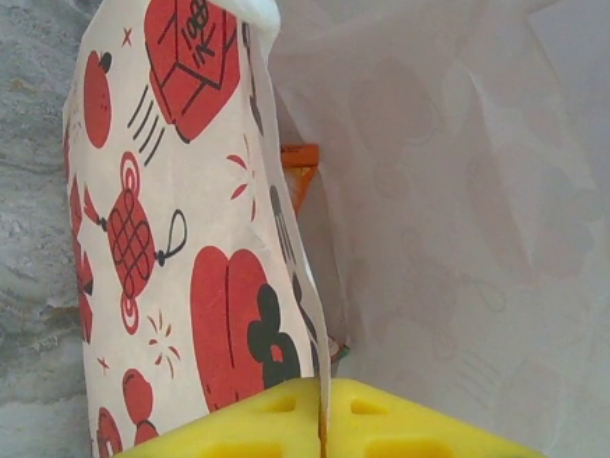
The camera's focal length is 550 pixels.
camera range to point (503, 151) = 21.0 cm.
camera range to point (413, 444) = 7.1 cm.
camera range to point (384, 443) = 7.1 cm.
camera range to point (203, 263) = 13.0 cm.
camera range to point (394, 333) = 29.6 cm.
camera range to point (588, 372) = 20.4 cm.
